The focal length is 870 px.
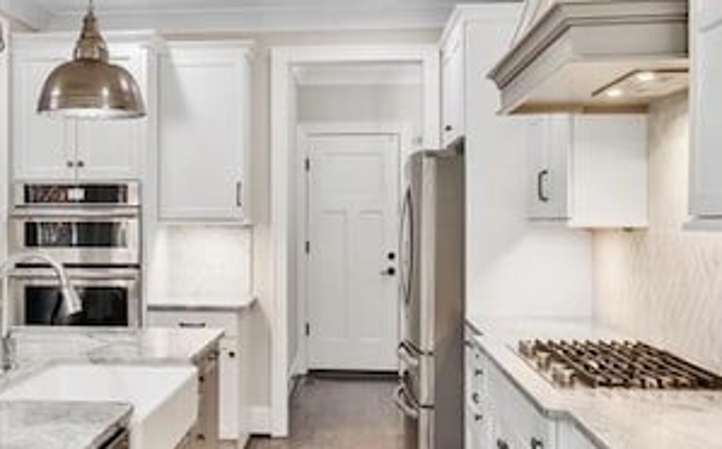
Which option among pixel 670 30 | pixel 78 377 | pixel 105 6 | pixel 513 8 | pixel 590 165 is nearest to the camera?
pixel 670 30

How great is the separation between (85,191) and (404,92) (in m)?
3.78

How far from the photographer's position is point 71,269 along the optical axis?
16.5 feet

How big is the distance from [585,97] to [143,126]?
2922 mm

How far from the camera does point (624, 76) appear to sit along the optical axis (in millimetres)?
2661

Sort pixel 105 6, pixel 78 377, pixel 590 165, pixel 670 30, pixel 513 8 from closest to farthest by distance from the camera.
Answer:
pixel 670 30
pixel 78 377
pixel 590 165
pixel 513 8
pixel 105 6

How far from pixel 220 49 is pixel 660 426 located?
13.1 feet

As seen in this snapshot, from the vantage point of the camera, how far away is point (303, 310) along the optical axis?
8112 mm

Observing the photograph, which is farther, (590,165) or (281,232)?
(281,232)

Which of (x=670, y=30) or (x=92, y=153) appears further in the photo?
(x=92, y=153)

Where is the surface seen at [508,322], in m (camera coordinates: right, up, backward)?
(0.69, -0.47, -4.25)

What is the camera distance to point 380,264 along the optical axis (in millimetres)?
8157

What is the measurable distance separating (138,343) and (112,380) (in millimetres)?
392

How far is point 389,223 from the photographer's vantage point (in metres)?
8.10

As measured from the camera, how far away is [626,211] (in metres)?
3.55

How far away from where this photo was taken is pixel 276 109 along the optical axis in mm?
5633

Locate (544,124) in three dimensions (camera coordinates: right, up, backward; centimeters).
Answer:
(84, 46, -422)

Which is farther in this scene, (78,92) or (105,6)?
(105,6)

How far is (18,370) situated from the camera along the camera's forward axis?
2.72 m

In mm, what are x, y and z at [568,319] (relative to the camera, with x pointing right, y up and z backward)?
(996, -470, -4357)

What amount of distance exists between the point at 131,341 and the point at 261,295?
2234mm

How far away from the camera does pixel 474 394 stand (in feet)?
13.4

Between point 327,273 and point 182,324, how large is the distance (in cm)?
318
